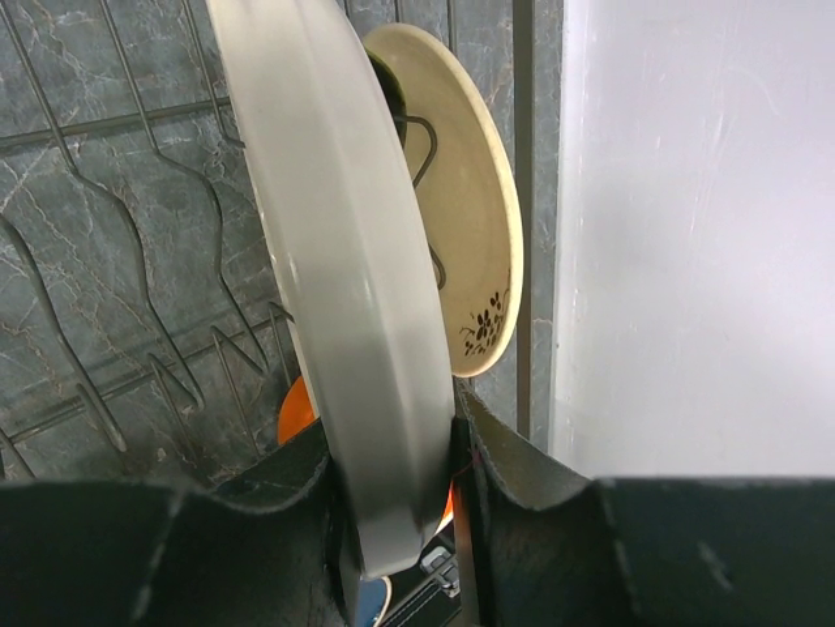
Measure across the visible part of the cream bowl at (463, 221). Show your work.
Real size ≈ 12.1 cm
Edge pixels: (416, 28), (503, 351)
Apparent size = √((503 − 416)² + (351 − 28)²) = 335 px
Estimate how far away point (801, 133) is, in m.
0.32
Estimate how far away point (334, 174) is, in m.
0.08
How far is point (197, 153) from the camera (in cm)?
23.8
